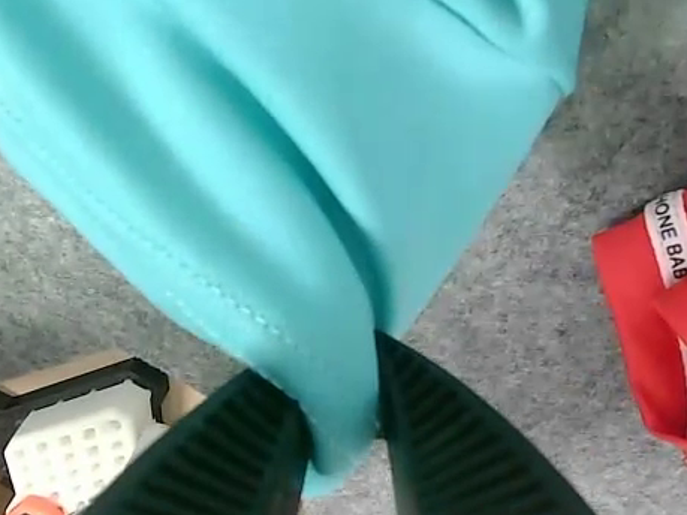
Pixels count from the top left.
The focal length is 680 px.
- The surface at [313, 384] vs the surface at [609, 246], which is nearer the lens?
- the surface at [313, 384]
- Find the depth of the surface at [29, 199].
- approx. 22.0 cm
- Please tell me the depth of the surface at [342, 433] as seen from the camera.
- approx. 11.9 cm
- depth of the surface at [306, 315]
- approx. 11.3 cm
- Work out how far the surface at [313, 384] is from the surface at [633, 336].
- approx. 10.4 cm
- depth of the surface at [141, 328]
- approx. 24.2 cm
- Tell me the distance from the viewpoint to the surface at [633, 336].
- approx. 17.8 cm
